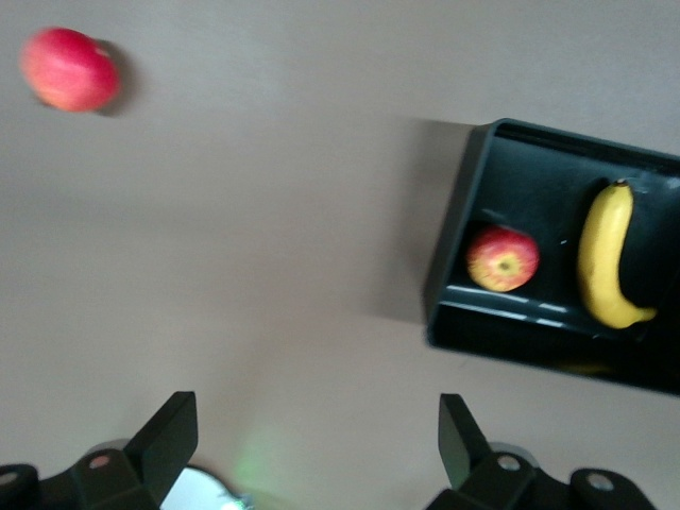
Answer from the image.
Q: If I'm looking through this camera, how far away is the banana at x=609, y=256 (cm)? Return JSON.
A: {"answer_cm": 46}
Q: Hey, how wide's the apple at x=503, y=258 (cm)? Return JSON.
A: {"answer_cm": 8}
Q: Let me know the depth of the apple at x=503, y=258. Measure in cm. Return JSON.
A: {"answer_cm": 45}
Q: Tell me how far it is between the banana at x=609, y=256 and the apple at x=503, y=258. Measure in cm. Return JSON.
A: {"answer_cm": 13}
